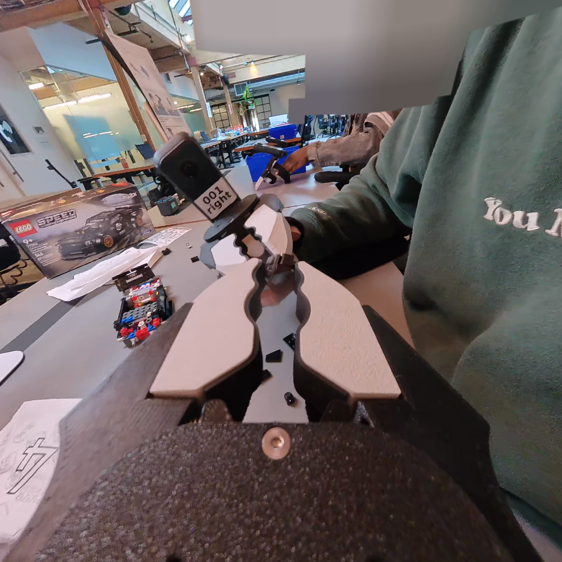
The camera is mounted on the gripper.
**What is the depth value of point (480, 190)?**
0.185 m.

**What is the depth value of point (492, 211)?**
0.174 m.

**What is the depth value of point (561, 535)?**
0.129 m.

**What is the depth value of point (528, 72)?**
0.156 m.

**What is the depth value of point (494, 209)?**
0.173 m.

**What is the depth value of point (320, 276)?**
0.111 m.

